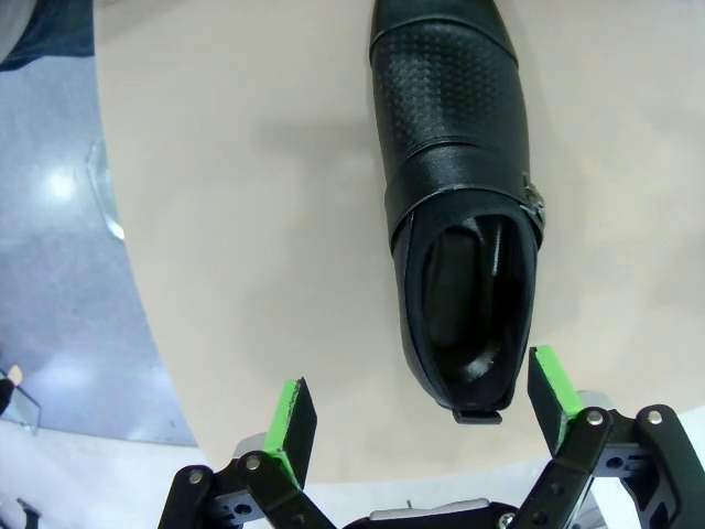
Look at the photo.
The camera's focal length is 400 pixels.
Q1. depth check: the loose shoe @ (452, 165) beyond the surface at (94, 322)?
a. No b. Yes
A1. a

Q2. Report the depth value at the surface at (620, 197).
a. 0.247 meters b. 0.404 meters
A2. a

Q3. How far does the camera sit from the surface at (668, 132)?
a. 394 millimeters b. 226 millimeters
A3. b

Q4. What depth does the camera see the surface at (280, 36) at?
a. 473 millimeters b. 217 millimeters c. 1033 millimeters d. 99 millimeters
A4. b

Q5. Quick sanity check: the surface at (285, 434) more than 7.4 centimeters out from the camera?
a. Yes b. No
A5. a

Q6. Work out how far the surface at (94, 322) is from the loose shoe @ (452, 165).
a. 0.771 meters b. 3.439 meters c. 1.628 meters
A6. c

